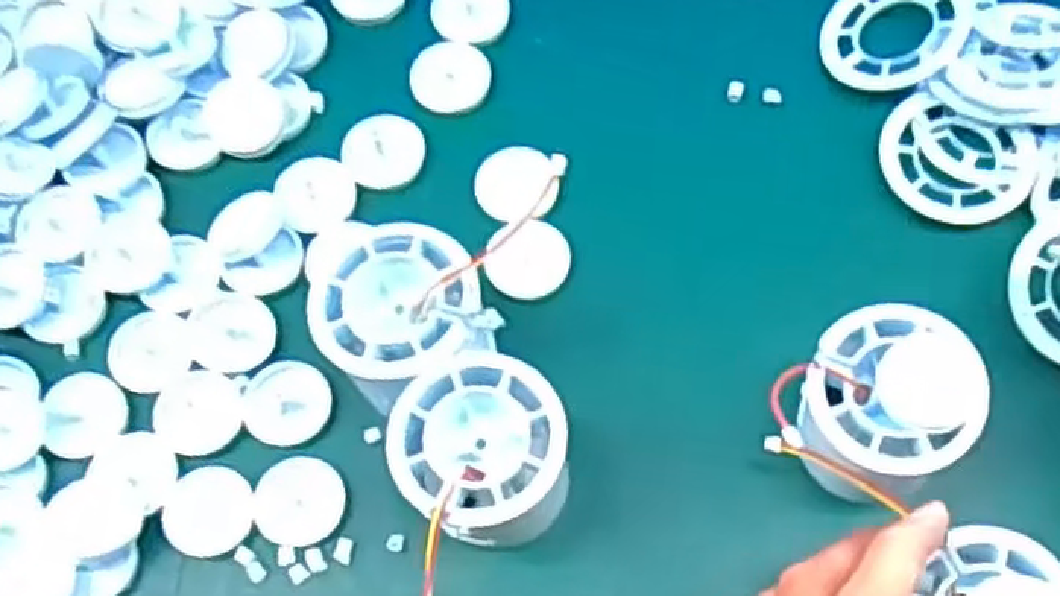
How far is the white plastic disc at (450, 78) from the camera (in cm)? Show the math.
Edge pixels: (408, 78), (492, 78)
Real size ≈ 3.4 cm
Apparent size = 492 − 408 = 84 px
Focal length ≈ 1100 px
Distance from the camera = focal length × real size / apparent size = 1100 × 3.4 / 84 = 44.5 cm
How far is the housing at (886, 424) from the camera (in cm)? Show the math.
Edge pixels: (816, 344), (980, 438)
Real size ≈ 6.3 cm
Apparent size = √((980 − 816)² + (438 − 344)²) = 189 px
Distance from the camera = focal length × real size / apparent size = 1100 × 6.3 / 189 = 36.7 cm
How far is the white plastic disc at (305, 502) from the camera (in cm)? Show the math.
Edge pixels: (253, 502), (347, 502)
Real size ≈ 3.3 cm
Apparent size = 347 − 253 = 94 px
Distance from the camera = focal length × real size / apparent size = 1100 × 3.3 / 94 = 38.6 cm
